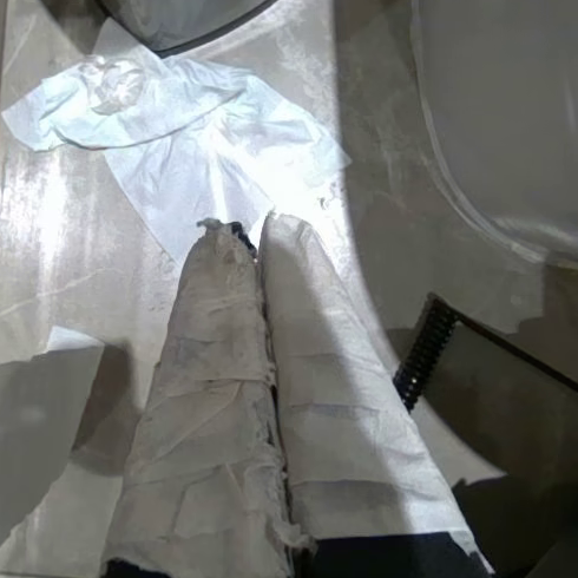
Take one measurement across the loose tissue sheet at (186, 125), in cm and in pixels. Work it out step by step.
True size ≈ 13.3 cm
Opposite edges: (130, 200), (230, 67)
Size in the image = √((230 - 130)² + (200 - 67)²) = 166 px
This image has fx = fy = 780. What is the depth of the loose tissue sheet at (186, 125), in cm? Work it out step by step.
Distance = focal length · true size / size in the image = 780 · 13.3 / 166 = 62.5 cm
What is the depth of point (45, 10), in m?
0.63
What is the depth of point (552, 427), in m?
0.60
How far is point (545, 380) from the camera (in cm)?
60.8
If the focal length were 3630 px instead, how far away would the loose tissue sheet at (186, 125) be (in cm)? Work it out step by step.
Distance = focal length · true size / size in the image = 3630 · 13.3 / 166 = 290.8 cm
